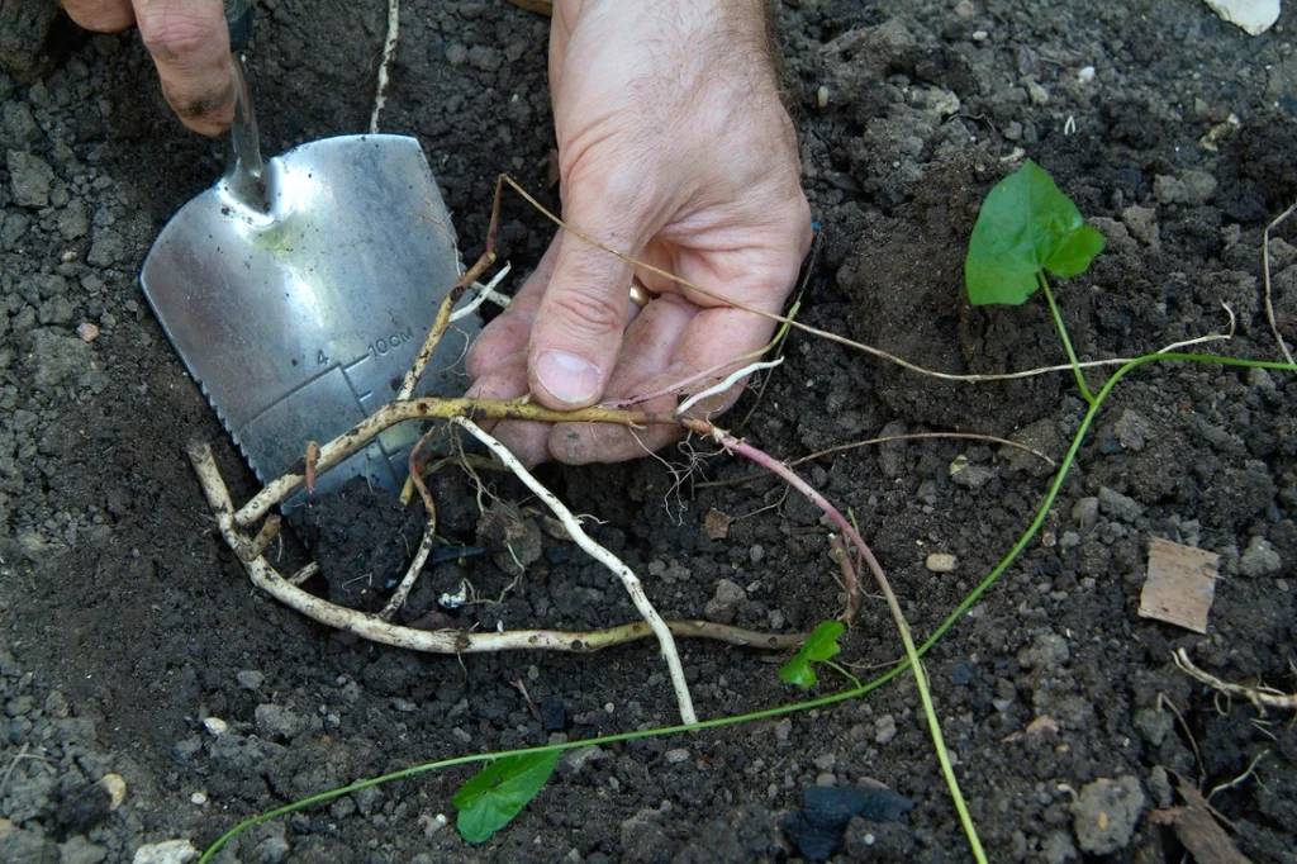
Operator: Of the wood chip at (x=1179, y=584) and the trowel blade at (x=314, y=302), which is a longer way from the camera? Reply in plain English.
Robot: Looking at the wood chip at (x=1179, y=584) and the trowel blade at (x=314, y=302), the one further back is the trowel blade.
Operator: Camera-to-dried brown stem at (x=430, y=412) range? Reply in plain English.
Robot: Seen from the camera, the dried brown stem at (x=430, y=412) lies at a depth of 19.8 inches.
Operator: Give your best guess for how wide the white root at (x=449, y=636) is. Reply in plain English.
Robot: A gripper closing on the white root at (x=449, y=636) needs an opening of about 0.3 inches.
